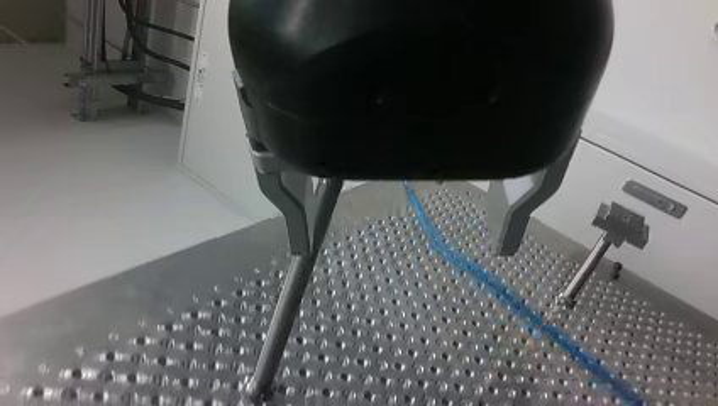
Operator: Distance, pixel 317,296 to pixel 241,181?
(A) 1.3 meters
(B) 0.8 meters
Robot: (A)
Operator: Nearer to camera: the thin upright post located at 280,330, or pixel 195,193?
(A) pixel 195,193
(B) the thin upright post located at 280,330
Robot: (B)
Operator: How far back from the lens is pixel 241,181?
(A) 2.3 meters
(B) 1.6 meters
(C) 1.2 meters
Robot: (B)
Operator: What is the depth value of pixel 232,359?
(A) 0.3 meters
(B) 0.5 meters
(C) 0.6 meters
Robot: (A)
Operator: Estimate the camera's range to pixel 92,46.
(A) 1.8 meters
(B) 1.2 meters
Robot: (A)
